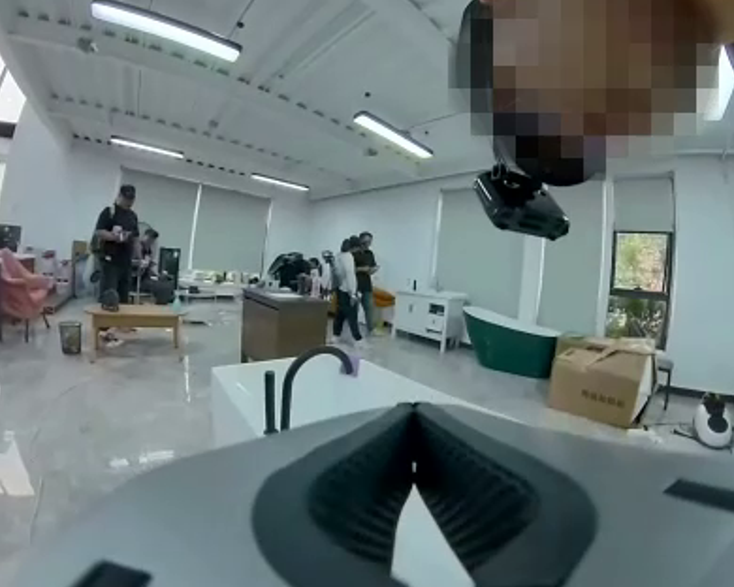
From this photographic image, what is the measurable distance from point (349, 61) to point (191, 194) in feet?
15.381

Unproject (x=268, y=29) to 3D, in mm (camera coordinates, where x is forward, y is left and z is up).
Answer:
(1664, 858, 2038)

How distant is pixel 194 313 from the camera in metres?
4.541

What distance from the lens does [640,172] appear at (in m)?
2.213

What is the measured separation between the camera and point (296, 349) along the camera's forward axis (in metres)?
2.305

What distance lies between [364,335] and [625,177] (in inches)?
166.51

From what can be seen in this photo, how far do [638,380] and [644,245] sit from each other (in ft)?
6.462

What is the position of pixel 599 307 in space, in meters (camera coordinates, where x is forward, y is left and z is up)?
(2.745, -2.757, -0.234)

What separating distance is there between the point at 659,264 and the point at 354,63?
155.96 inches

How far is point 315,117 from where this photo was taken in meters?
3.063

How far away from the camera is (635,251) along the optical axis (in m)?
2.478

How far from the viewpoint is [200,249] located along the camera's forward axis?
549.9cm

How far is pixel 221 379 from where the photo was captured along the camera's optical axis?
1.223 meters

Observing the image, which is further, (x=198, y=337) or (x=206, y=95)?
(x=198, y=337)

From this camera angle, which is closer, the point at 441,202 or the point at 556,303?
the point at 556,303

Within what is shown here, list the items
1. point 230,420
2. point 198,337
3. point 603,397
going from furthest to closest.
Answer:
point 198,337 → point 603,397 → point 230,420

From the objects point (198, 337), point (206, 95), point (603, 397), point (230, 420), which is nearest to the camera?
point (230, 420)

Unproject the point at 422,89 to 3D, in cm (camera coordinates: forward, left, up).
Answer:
(228.6, -49.1, 196.7)

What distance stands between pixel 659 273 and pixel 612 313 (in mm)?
754

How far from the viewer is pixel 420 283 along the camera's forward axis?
4.620 m

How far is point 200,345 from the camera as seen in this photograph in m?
3.270

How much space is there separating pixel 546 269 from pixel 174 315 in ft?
14.070

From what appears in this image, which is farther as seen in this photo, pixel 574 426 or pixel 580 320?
pixel 580 320
